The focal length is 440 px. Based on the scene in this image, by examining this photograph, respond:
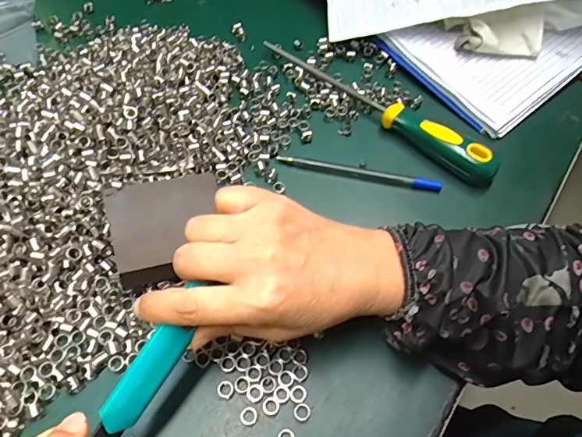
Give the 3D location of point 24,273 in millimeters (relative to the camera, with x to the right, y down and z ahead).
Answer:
(-186, 38, 310)

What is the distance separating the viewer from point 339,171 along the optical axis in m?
0.383

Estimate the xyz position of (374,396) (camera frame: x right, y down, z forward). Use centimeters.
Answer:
(5.6, 11.8, 29.4)

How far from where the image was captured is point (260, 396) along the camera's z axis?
0.942ft

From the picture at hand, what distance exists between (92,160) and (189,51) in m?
0.151

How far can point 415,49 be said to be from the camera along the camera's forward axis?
0.436m

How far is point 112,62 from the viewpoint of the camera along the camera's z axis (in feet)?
1.318

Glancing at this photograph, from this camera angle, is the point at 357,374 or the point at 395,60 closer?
the point at 357,374

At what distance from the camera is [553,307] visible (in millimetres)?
262

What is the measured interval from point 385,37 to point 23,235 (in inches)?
14.60

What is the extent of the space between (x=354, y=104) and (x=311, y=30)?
4.15 inches

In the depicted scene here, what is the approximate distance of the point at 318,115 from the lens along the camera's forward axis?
0.417 metres

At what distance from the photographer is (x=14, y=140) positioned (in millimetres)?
340

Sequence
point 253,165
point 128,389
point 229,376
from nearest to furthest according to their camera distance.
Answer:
point 128,389
point 229,376
point 253,165

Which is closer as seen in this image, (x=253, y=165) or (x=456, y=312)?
(x=456, y=312)

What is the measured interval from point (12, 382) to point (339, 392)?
0.699ft

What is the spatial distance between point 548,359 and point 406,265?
11.9 cm

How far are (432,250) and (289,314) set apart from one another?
0.098m

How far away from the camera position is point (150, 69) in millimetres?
394

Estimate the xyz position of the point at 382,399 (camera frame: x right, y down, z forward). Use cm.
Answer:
(6.1, 12.0, 29.4)

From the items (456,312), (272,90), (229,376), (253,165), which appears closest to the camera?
(456,312)

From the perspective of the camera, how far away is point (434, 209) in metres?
0.388
